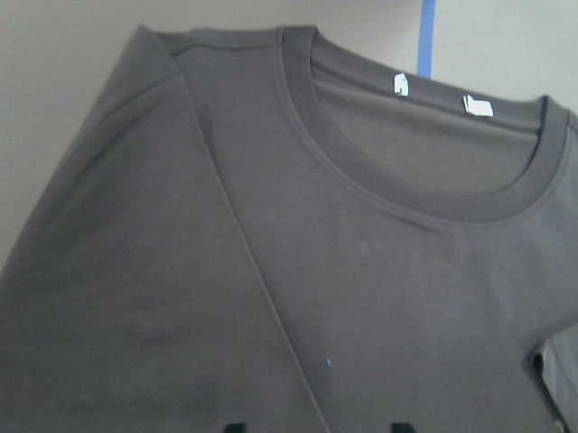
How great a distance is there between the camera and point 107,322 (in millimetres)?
181

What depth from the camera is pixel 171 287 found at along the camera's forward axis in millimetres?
191

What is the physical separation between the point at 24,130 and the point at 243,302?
134mm

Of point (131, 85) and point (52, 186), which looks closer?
point (52, 186)

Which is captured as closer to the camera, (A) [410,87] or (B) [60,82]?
(B) [60,82]

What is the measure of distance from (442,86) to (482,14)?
8.7 cm

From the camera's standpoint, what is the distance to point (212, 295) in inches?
7.63

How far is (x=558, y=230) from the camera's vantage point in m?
0.26

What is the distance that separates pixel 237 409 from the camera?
180 millimetres

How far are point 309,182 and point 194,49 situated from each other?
0.10 metres

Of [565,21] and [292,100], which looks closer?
[292,100]

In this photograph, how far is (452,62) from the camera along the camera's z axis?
286 millimetres

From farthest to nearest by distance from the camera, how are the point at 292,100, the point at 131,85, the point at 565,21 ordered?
1. the point at 565,21
2. the point at 292,100
3. the point at 131,85

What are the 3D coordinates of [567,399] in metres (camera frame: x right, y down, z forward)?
(0.145, 0.094, 0.217)

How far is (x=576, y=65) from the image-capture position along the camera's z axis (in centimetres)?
31.7

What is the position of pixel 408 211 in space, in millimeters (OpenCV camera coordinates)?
(67, -4, 236)

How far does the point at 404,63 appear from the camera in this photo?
27.5 cm

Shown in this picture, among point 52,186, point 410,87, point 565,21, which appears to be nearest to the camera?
point 52,186

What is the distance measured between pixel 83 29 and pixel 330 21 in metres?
0.15

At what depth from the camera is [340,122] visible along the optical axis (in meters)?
0.25

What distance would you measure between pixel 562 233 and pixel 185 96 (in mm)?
238

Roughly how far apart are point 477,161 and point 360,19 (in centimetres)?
12.1

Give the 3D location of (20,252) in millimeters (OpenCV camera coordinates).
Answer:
(-117, 14, 183)
